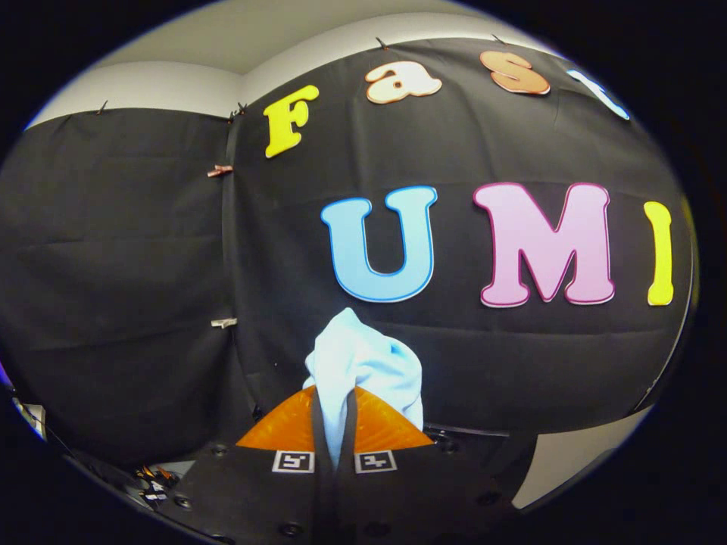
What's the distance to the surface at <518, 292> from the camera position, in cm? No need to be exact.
47
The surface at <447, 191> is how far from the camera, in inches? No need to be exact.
21
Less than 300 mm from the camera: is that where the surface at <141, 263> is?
no
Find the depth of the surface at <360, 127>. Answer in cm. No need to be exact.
61
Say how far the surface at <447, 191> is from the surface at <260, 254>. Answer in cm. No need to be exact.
66
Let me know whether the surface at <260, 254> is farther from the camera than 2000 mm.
no
